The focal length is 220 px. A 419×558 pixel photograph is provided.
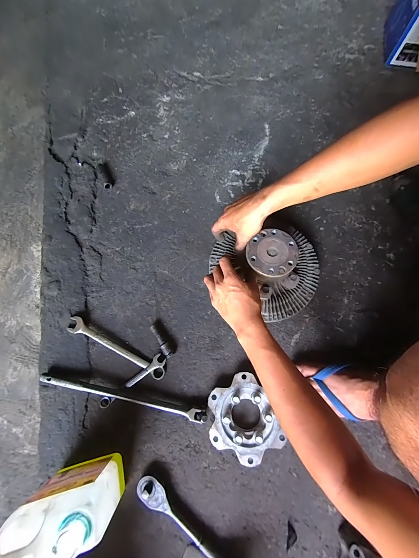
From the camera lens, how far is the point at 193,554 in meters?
0.395

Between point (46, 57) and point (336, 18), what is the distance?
101.1cm

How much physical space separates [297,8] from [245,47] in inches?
10.50

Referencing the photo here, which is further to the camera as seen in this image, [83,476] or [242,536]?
[242,536]

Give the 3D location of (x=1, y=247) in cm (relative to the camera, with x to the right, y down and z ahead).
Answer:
(-59.8, -9.0, 64.1)

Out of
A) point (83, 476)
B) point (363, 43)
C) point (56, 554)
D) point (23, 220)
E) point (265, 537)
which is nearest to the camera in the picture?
point (56, 554)

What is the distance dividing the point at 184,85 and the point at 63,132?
15.88 inches

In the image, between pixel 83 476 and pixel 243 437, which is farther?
pixel 243 437

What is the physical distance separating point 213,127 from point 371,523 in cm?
84.2

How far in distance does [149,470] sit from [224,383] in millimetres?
219

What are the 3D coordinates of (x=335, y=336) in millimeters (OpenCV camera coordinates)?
(281, 129, 496)

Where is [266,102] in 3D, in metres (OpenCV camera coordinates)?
(0.178, -0.551, 0.692)

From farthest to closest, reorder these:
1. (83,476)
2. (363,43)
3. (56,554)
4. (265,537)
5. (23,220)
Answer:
(363,43) > (23,220) > (265,537) > (83,476) > (56,554)

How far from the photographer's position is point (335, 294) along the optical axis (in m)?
0.524

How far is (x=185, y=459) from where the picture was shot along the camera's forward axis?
447mm

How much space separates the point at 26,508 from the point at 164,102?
97.3 centimetres

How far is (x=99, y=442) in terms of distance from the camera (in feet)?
1.484

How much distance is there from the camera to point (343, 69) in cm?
72.1

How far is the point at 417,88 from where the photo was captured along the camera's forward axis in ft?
2.205

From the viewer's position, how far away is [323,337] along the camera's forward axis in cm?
49.7

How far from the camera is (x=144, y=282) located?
1.797ft

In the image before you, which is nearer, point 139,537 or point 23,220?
point 139,537

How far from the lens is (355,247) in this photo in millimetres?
553
